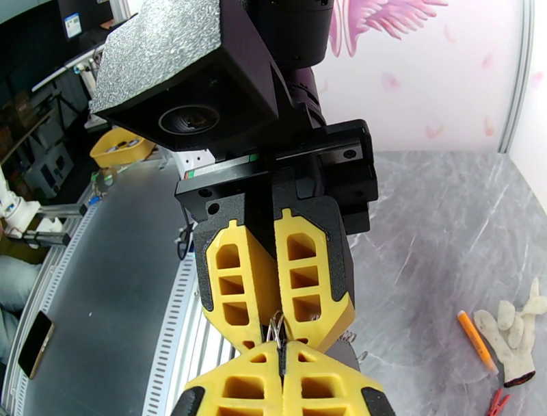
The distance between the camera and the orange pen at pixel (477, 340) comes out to 322 millimetres.
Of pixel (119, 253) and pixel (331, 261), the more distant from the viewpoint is pixel (119, 253).
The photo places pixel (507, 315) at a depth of 308 millimetres.
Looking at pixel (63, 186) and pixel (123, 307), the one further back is pixel (63, 186).
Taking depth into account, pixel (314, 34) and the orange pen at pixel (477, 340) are 449 millimetres apart.
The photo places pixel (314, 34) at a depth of 135 millimetres.
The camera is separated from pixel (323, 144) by 126 millimetres.
